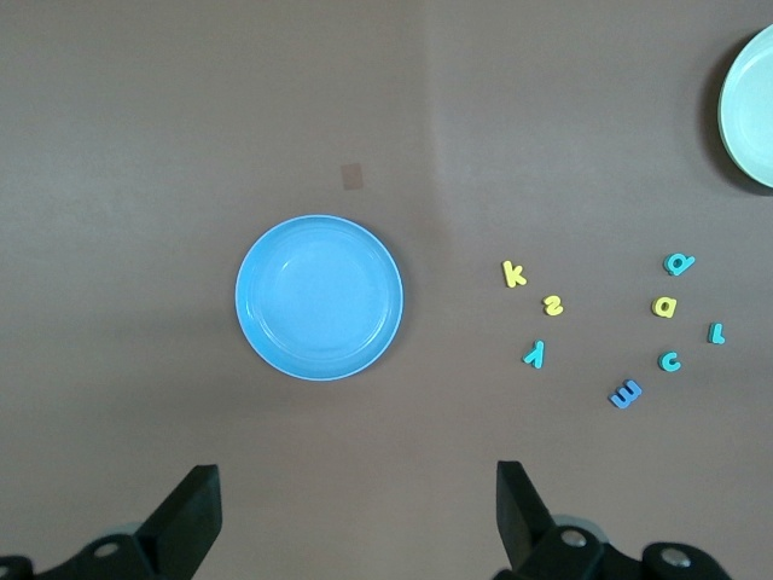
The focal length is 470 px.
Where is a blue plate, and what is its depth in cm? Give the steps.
Position in the image: (318, 283)
Endpoints: (236, 297), (402, 297)
Size in the image = 402 - 236 = 166 px
Physical size ≈ 19.7 cm
Depth = focal length · physical size / size in the image = 470 · 19.7 / 166 = 55.8 cm
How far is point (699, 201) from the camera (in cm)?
57.2
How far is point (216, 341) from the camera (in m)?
0.58
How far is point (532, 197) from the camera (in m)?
0.57
